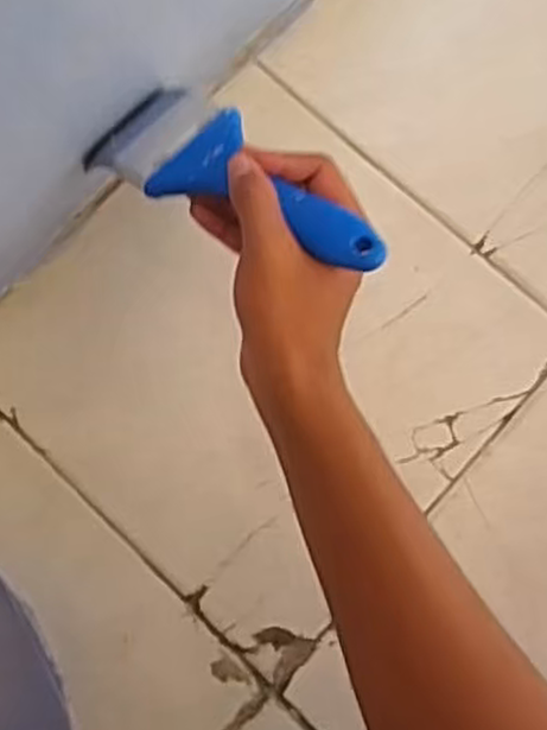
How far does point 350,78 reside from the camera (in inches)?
24.76

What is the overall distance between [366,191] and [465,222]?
72 mm

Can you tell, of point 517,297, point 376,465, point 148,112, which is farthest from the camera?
point 517,297

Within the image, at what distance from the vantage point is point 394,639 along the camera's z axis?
0.422 m

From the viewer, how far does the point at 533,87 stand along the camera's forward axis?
25.13 inches

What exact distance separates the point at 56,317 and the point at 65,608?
0.185 m

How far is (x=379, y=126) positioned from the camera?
626 mm

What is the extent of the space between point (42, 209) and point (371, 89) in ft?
0.830

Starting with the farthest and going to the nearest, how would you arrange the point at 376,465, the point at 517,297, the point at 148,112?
the point at 517,297 → the point at 148,112 → the point at 376,465

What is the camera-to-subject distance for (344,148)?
24.46 inches

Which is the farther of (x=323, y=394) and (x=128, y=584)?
(x=128, y=584)

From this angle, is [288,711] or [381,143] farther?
[381,143]

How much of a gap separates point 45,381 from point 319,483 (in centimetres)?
22.4

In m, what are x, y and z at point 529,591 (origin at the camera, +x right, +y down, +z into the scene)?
(0.162, 0.142, 0.588)

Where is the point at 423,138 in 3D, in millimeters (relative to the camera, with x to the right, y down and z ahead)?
(106, -162, 628)

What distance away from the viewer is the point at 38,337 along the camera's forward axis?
0.583 meters

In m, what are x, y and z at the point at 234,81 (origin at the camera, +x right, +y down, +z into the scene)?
(-0.028, -0.204, 0.622)

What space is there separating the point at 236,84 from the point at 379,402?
24.6cm

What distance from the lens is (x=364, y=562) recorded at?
0.432 meters

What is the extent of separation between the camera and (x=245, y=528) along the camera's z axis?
0.569 m

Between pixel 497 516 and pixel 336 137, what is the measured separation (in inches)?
10.96

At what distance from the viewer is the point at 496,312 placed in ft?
2.005

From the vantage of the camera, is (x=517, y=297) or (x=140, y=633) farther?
(x=517, y=297)
